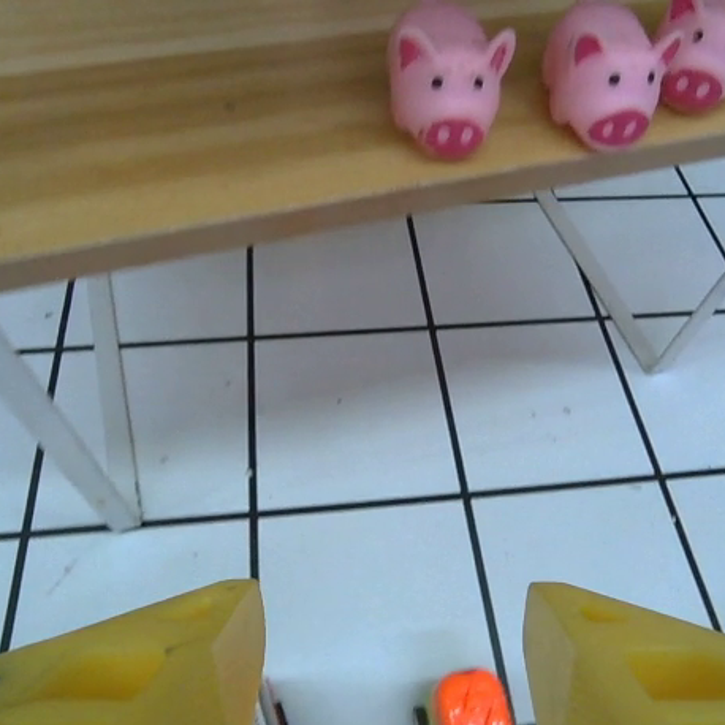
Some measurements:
Input: Relative to the gripper, how far over to the left or right is the orange-topped vehicle?
[A] left by 1.1 inches
[B] right by 1.1 inches
Output: [B] right by 1.1 inches
Input: Please estimate how far the orange-topped vehicle lies ahead of the gripper tips along its pointing axis.
[A] 7.4 inches
[B] 2.9 inches
[C] 4.7 inches
Output: [B] 2.9 inches
